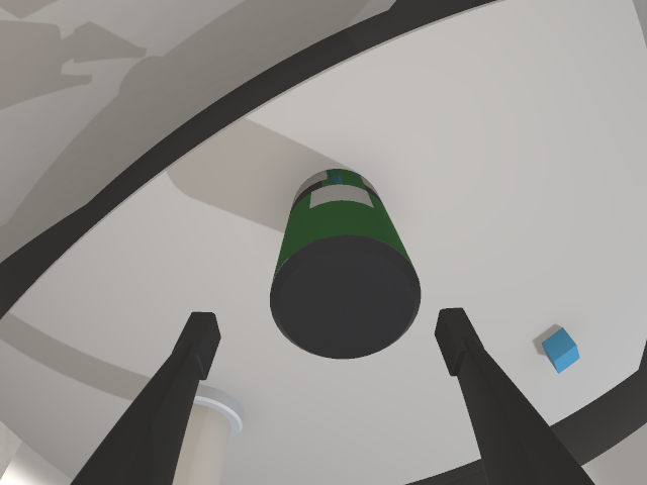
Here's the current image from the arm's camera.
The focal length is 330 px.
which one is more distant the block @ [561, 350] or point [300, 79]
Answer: point [300, 79]
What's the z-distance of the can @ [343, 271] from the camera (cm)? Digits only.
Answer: 12.9
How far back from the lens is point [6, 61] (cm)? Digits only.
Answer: 13.9
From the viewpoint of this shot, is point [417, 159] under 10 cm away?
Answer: no
